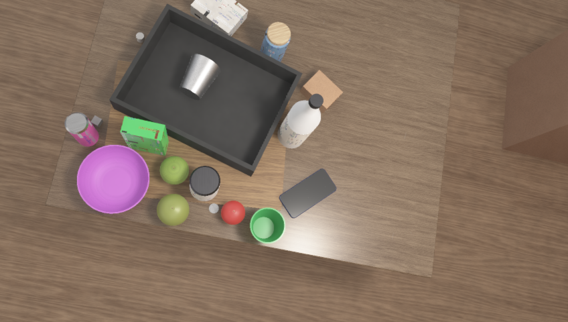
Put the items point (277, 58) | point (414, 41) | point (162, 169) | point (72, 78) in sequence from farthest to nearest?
point (72, 78) → point (414, 41) → point (277, 58) → point (162, 169)

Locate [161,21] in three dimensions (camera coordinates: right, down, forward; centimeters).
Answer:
(-31.8, -36.3, 129.4)

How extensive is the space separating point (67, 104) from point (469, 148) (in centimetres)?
188.9

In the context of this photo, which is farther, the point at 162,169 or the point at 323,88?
the point at 323,88

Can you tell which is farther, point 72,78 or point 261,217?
point 72,78

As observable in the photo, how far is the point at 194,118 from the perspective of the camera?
4.367 ft

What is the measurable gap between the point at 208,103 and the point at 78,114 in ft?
1.104

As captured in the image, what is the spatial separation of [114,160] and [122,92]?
17.4cm

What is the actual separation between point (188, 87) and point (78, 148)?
0.320 meters

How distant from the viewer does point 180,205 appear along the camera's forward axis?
121.4cm

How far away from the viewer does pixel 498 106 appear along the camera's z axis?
253.6 cm

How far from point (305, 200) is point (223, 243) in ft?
3.037

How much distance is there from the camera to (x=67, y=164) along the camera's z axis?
4.123 ft

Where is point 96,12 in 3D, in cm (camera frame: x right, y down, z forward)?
(-85.8, -67.8, 227.3)

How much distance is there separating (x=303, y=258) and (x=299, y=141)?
103.6 centimetres

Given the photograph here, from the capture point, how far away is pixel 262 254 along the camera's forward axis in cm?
218.3

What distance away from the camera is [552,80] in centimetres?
220.8

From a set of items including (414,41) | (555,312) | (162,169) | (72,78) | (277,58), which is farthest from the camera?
(555,312)

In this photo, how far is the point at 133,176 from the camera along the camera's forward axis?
1.271 meters

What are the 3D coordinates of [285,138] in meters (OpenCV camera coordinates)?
(0.003, -0.059, 1.304)

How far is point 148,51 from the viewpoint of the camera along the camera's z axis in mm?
1308

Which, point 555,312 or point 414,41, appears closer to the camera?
point 414,41

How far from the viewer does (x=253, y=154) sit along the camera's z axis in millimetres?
1339
